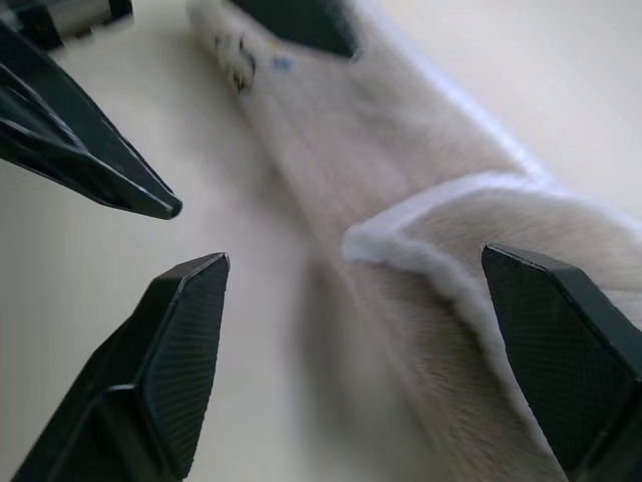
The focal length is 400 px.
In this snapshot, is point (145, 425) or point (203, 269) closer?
point (145, 425)

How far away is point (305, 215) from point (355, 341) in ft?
0.185

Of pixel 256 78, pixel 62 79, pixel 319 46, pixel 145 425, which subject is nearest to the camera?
pixel 145 425

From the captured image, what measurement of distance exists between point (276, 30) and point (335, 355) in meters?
0.109

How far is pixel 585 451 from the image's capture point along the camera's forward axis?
6.4 centimetres

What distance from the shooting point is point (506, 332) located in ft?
0.291

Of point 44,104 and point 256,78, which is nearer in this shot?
point 44,104

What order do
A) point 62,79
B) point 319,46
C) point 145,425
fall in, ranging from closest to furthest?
1. point 145,425
2. point 62,79
3. point 319,46

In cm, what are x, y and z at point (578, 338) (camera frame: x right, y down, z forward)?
(4.4, 1.6, 6.5)

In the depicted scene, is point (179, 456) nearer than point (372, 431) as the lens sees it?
Yes

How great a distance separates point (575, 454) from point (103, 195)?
101 millimetres

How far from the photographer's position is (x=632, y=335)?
0.200 feet

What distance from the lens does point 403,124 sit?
18.4 centimetres

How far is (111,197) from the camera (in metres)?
0.083

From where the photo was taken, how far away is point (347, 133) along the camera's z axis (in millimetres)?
184

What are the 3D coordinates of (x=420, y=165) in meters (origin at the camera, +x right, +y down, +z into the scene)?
(0.044, -0.032, 0.166)

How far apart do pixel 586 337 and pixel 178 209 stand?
0.079 m

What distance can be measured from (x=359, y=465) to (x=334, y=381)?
0.086 ft

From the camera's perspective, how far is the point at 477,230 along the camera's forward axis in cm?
13.3

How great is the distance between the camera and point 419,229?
0.137 meters

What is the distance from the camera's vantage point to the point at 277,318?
144 mm

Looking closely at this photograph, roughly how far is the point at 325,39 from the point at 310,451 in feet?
0.413

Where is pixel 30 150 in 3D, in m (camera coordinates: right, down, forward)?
(-0.056, -0.018, 0.076)
